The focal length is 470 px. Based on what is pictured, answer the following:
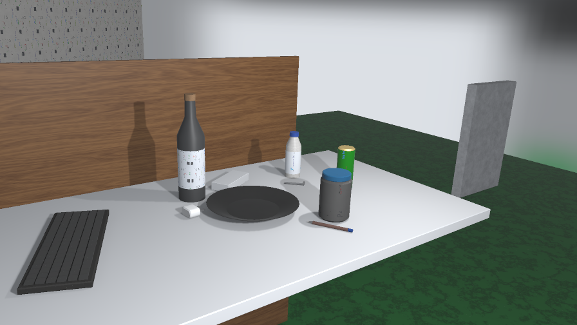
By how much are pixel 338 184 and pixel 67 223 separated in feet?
2.196

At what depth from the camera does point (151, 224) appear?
1.194 meters

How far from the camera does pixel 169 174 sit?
1775 millimetres

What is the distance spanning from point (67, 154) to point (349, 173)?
3.043 ft

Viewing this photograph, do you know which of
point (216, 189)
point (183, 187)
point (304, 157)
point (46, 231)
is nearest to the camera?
point (46, 231)

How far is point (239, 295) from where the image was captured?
0.907m

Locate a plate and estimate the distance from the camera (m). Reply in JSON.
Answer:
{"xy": [252, 203], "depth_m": 1.338}

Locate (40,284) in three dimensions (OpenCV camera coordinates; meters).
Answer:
(-0.467, 0.230, 0.891)

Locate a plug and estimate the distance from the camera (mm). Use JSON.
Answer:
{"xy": [191, 211], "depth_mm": 1227}

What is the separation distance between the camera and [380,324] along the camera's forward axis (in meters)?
2.378

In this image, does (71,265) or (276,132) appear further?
(276,132)

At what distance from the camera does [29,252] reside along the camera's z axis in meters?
1.033

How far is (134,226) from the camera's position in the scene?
1.179 m

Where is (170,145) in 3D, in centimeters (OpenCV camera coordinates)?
(-43.6, -6.3, 174.6)

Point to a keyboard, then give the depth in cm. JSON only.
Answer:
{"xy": [67, 253], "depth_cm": 100.5}

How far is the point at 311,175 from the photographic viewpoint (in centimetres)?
160.8

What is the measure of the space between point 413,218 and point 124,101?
39.90 inches

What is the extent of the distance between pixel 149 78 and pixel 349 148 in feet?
2.416

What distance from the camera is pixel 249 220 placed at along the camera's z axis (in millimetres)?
1220

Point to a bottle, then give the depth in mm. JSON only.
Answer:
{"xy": [293, 156], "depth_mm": 1543}

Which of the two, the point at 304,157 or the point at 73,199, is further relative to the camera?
the point at 304,157
